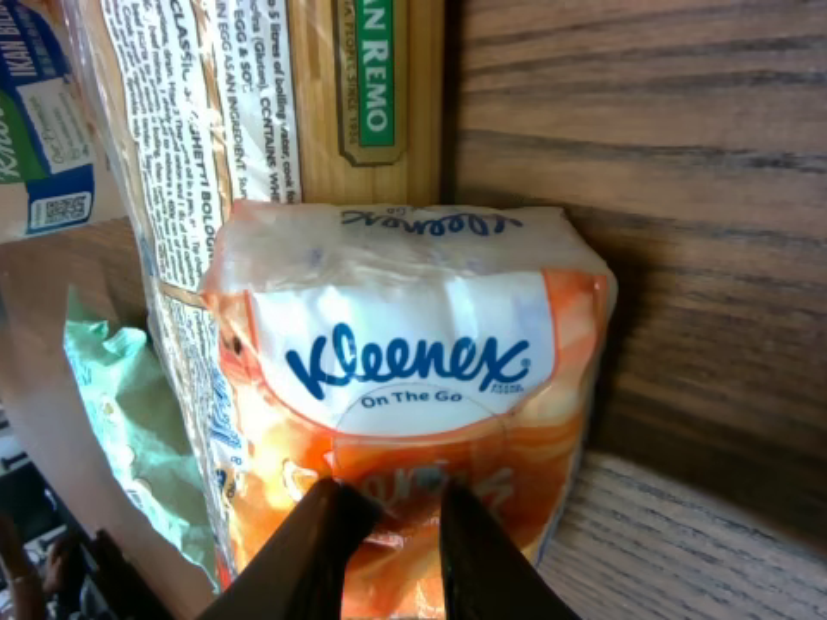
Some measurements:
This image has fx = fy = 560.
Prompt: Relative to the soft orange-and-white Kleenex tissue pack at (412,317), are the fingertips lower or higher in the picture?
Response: lower

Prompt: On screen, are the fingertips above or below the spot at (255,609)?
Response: above

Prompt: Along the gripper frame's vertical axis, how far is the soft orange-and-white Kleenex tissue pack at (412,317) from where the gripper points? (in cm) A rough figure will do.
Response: up: 4 centimeters

